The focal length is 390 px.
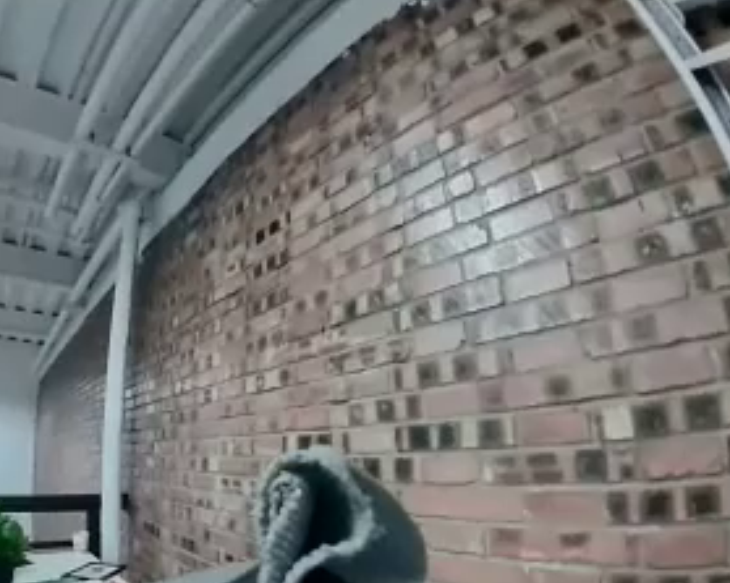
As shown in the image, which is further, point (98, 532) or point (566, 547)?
point (98, 532)

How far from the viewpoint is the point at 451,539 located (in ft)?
2.001

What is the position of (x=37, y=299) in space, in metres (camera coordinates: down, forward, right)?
(-0.054, 3.342, -3.434)

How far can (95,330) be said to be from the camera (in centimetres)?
251.8

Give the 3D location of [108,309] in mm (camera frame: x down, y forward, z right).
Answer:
(74, 2396, -1774)

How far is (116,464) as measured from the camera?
140.6cm

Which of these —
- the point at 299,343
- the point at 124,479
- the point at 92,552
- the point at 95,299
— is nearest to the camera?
the point at 299,343

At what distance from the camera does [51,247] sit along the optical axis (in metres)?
2.854

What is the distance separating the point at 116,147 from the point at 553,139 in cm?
178.4

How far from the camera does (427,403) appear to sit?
0.727 metres

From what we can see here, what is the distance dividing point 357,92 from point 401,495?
1046 mm

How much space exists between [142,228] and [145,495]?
4.672 feet

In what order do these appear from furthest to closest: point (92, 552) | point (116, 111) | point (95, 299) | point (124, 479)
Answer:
1. point (95, 299)
2. point (116, 111)
3. point (124, 479)
4. point (92, 552)

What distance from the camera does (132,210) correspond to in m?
1.918

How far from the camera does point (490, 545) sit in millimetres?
567

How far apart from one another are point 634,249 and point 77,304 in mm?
3747

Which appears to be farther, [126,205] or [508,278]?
[126,205]

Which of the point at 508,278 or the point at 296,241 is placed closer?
the point at 508,278

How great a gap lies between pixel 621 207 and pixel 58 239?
3.696 meters

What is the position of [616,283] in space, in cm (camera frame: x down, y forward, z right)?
(-2.3, 58.0, 38.5)

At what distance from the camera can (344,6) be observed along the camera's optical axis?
50.10 inches

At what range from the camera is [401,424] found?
2.450 feet

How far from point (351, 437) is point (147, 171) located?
1862 mm
